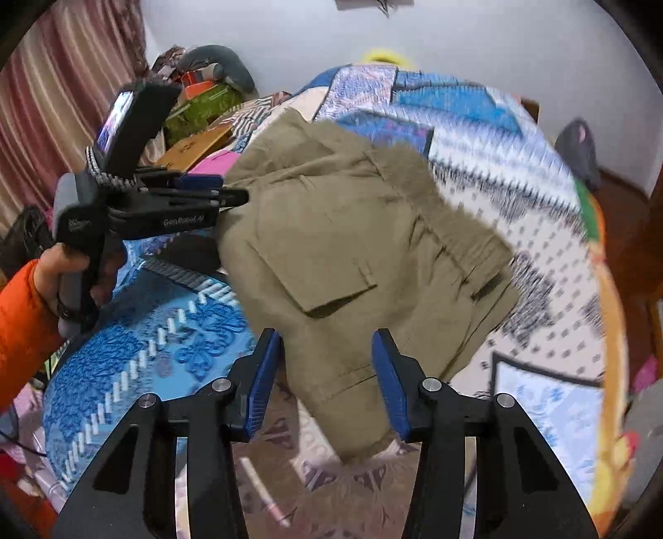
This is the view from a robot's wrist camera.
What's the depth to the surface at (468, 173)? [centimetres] It's about 25.1cm away.
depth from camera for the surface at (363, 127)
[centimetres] Depth: 29.8cm.
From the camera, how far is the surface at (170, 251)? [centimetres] Roughly 22.0cm.
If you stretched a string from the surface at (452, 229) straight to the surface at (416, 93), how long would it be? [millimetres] About 467mm apart.
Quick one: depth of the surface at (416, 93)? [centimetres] Estimated at 43.6cm.
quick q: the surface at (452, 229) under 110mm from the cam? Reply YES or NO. NO.
